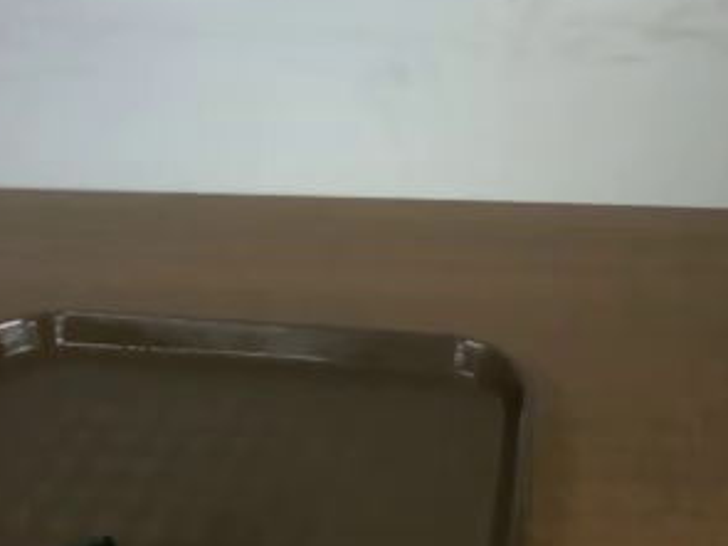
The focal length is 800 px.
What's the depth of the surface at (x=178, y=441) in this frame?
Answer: The surface at (x=178, y=441) sits about 0.392 meters away.
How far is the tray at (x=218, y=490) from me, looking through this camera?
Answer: I'd estimate 0.360 meters.
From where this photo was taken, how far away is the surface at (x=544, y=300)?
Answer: It's about 0.491 meters away.
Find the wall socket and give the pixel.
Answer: There isn't a wall socket in this view.
